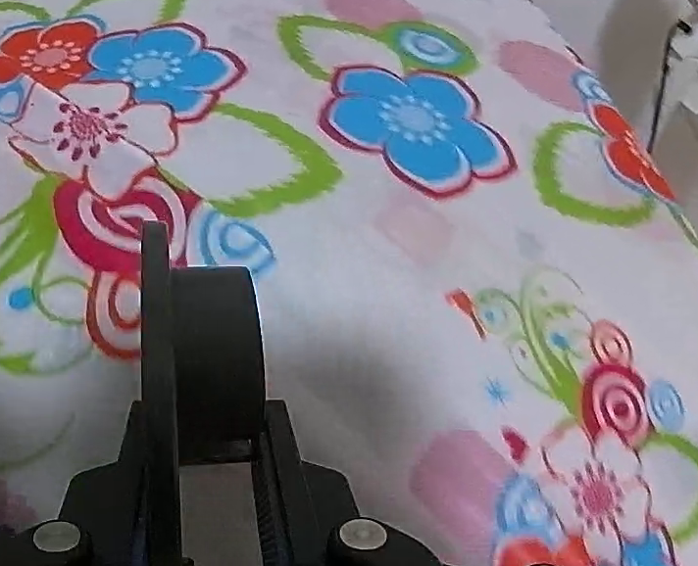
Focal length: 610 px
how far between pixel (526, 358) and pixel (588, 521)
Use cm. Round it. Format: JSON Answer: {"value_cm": 5}
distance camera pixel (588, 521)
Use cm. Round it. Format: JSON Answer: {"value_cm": 15}
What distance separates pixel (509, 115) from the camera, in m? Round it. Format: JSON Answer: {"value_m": 0.26}
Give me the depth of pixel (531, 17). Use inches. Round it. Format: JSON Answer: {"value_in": 13}
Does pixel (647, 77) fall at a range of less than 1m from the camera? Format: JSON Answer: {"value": true}
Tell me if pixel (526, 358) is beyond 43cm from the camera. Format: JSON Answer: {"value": false}
